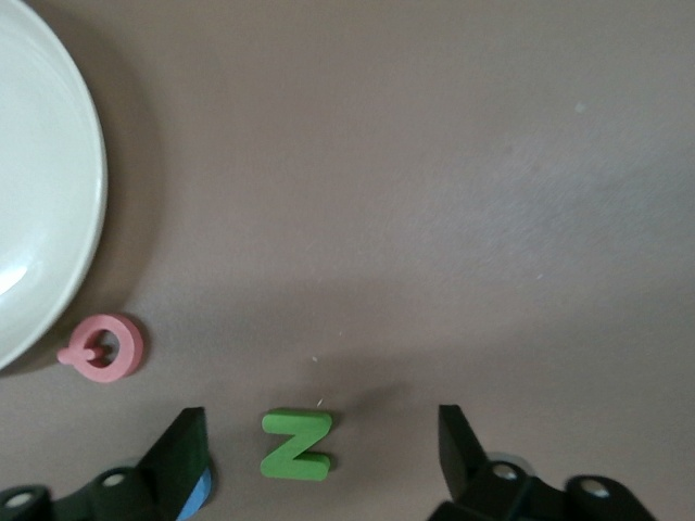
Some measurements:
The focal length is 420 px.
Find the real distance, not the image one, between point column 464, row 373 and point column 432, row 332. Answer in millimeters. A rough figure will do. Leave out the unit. 24
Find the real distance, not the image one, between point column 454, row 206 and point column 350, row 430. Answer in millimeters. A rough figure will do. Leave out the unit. 116
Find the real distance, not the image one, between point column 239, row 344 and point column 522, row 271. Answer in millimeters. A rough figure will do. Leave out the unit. 138
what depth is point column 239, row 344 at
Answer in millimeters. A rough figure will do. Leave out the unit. 202
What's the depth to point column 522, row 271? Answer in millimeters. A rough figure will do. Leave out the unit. 195
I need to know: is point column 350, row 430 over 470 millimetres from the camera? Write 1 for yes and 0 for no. 0
